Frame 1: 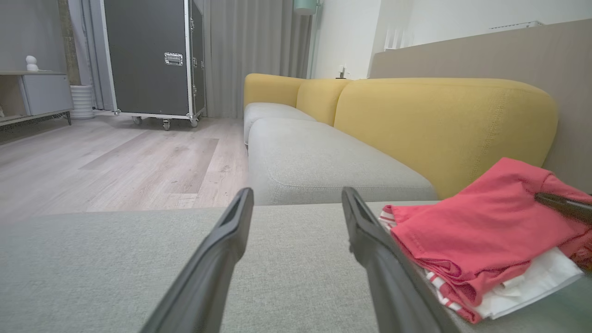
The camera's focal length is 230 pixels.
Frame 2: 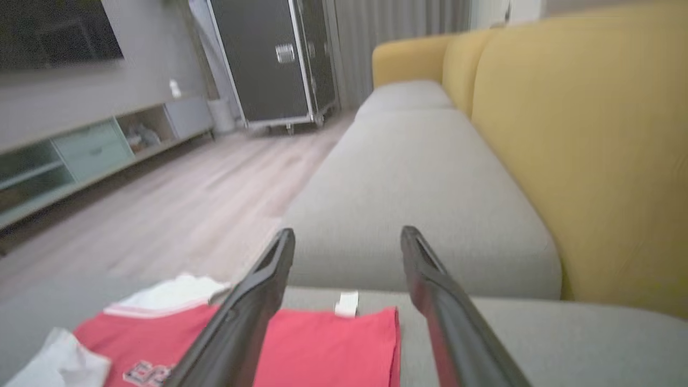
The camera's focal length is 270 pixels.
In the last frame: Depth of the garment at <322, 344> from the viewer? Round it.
Maybe 0.3 meters.
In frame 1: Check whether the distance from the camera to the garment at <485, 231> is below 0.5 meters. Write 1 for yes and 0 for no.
1
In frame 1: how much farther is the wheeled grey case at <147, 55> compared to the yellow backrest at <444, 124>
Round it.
My estimate is 1.3 meters.
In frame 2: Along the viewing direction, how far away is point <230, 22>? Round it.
Point <230, 22> sits about 2.1 meters away.
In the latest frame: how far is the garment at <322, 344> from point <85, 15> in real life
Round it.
I'd say 2.9 meters.
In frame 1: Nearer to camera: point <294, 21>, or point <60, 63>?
Point <60, 63>, it seems.
